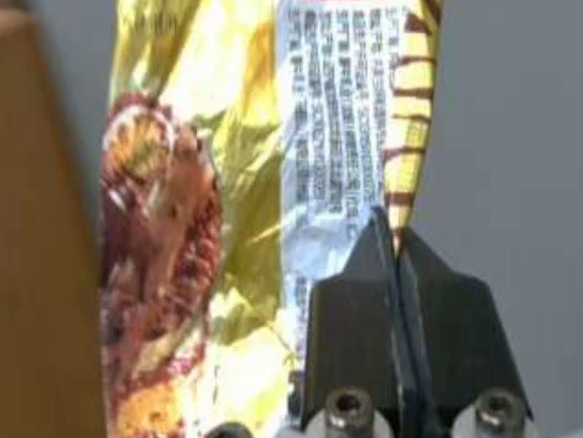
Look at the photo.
**Question:** the depth at the surface at x=53, y=308 in inches? Roughly is fine. Return JSON.
**Answer:** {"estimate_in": 25}

**Question:** How much distance lies between the surface at x=47, y=224 and the surface at x=11, y=354, point to point in inches? Roughly is fine. Return JSON.
**Answer:** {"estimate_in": 4}

**Question:** In this picture, how far from the camera is the surface at x=11, y=354 in inches? Roughly is fine. Return JSON.
**Answer:** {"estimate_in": 23}

